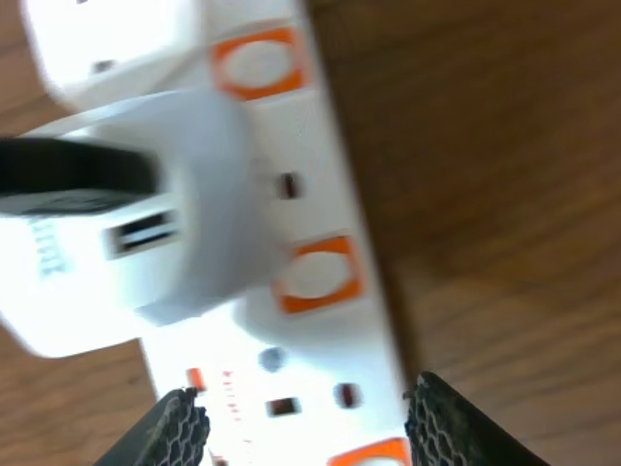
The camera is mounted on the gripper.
Your fingertips get to the white adapter at (108, 262) if you move the hand 4 cm to the left, 3 cm up and 1 cm forward.
